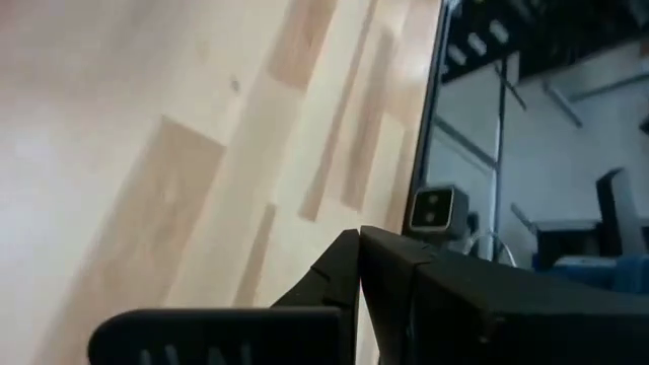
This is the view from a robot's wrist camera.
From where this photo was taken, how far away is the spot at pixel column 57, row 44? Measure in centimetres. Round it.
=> Its depth is about 18 centimetres.
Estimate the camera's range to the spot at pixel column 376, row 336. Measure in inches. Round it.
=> 3 inches.
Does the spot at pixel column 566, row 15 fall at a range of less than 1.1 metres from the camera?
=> Yes.
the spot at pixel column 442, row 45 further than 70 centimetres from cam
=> No.
